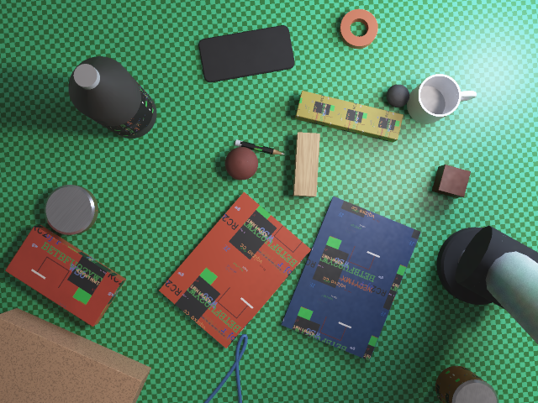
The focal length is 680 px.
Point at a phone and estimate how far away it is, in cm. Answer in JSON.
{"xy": [246, 54], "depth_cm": 117.5}
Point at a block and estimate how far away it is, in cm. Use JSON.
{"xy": [450, 181], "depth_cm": 113.7}
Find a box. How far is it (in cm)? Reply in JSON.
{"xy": [65, 274], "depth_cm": 113.1}
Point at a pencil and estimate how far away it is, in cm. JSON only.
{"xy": [257, 148], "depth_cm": 116.9}
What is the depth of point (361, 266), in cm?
116.5
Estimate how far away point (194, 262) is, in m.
1.16
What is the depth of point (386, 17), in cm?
118.8
